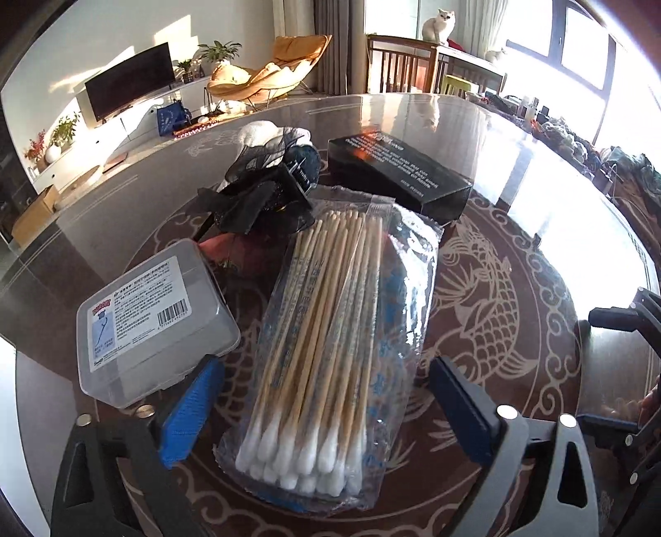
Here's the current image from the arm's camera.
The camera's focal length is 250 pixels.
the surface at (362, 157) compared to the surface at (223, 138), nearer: the surface at (362, 157)
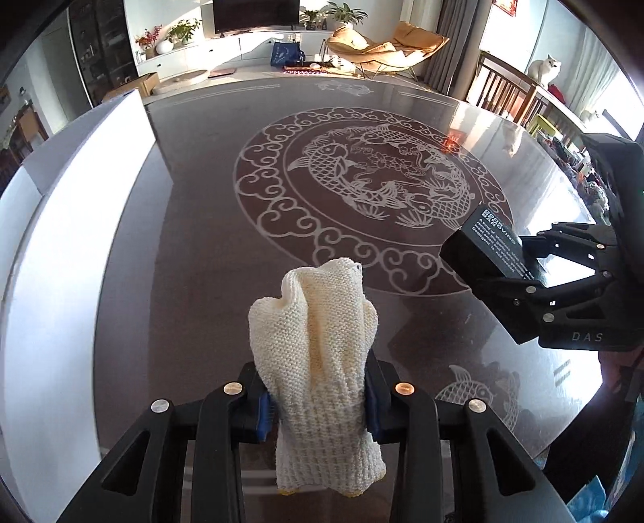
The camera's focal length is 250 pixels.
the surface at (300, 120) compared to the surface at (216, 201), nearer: the surface at (216, 201)
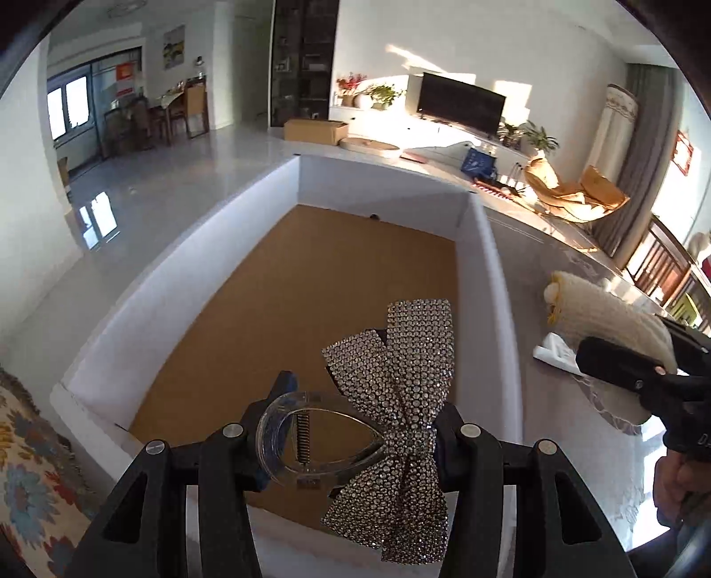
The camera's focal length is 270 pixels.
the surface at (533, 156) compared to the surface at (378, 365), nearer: the surface at (378, 365)
